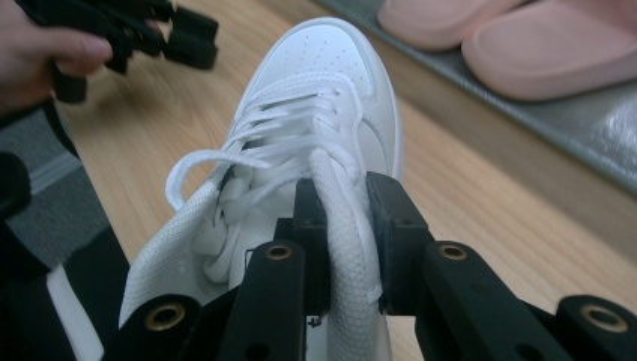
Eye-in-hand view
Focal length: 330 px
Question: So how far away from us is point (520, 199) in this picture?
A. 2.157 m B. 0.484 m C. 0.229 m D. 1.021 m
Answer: C

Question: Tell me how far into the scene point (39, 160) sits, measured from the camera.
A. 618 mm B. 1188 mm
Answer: B

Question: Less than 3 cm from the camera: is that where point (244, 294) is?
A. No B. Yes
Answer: A

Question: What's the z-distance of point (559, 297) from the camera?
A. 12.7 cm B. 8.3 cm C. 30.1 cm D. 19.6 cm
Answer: D

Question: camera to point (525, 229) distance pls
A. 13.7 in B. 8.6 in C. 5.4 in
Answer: B

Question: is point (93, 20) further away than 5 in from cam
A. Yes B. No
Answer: A

